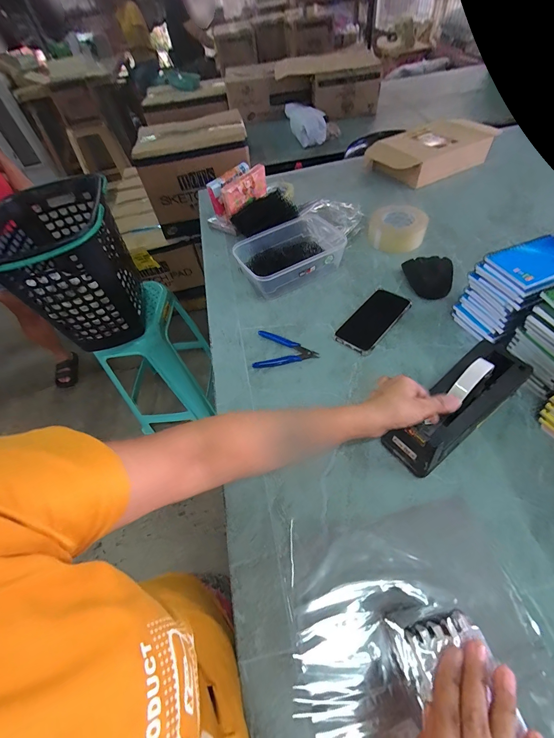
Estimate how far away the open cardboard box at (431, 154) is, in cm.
98.8
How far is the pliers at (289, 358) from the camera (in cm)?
59.0
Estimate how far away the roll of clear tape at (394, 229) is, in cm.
76.9
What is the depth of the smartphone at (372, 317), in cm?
61.4
